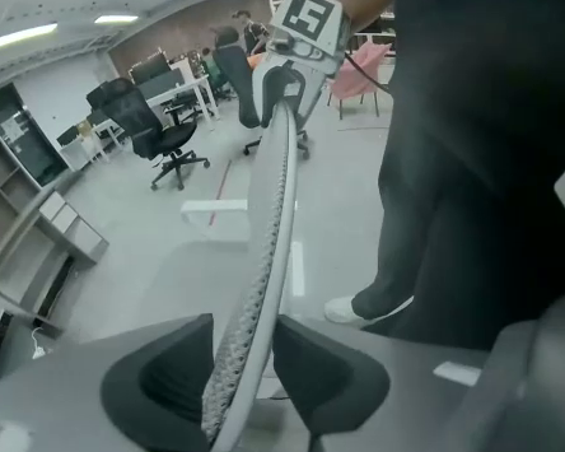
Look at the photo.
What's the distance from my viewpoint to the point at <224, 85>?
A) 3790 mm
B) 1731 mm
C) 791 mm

A

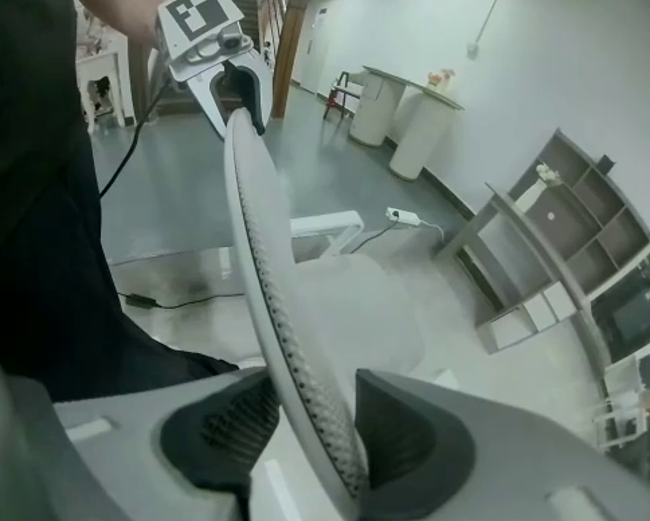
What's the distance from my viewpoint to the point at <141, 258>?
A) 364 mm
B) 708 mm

B

